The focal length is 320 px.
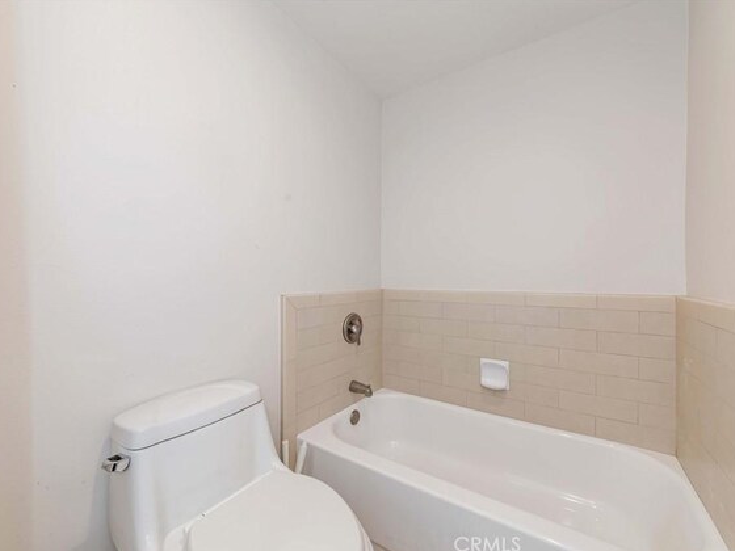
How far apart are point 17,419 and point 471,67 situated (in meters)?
2.24

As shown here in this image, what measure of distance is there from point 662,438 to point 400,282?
141cm

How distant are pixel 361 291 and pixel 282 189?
29.0 inches

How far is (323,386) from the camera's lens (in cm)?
162

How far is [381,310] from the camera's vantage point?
2.06 meters

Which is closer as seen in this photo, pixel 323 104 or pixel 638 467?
pixel 638 467

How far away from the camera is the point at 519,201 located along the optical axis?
63.2 inches

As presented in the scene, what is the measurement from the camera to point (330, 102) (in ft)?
5.57

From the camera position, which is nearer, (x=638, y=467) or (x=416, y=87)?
(x=638, y=467)

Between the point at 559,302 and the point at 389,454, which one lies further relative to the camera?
the point at 389,454

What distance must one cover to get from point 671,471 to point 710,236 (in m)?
0.88

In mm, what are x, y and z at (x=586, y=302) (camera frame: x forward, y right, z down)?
(1421, 1007, 124)

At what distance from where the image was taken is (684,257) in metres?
1.24

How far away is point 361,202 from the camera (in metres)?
1.92

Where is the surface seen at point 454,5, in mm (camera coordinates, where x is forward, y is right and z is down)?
(1360, 377, -1152)

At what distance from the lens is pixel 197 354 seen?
114 cm

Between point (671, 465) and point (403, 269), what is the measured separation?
4.87 feet

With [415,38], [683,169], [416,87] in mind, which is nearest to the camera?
[683,169]

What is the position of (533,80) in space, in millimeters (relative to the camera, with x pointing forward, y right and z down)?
(1562, 832, -972)

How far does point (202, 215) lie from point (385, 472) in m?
1.13

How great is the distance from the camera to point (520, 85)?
1598 mm

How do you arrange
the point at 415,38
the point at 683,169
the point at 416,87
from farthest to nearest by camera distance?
the point at 416,87
the point at 415,38
the point at 683,169

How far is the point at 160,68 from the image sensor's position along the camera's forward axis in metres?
1.05
